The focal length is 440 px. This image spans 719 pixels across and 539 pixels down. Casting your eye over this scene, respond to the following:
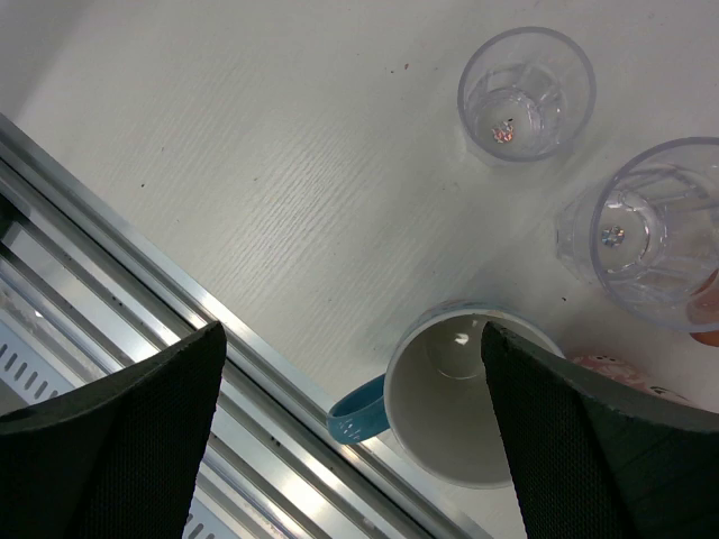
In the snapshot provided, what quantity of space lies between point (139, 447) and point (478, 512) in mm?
274

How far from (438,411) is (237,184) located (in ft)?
0.65

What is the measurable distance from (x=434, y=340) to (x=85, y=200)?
0.28m

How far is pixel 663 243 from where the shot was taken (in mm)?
266

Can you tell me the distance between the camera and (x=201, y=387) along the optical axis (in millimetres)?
125

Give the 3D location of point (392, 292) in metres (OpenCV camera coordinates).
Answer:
(0.023, 0.015, 0.295)

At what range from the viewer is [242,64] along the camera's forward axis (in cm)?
29.9

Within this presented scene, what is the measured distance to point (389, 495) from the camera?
314mm

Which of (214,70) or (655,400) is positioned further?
(214,70)

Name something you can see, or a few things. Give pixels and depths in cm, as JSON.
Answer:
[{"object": "blue mug", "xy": [466, 404], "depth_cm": 26.0}, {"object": "aluminium rail", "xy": [169, 303], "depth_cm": 32.9}]

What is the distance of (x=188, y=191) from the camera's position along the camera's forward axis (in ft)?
1.02

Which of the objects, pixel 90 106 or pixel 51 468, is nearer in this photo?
pixel 51 468

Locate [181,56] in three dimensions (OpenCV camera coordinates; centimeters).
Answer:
(-12.4, -15.0, 30.5)

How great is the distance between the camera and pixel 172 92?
308mm

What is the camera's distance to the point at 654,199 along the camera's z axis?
26.3cm

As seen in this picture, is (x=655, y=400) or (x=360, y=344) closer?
(x=655, y=400)

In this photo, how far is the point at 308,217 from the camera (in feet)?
0.98

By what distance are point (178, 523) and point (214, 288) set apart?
8.61 inches
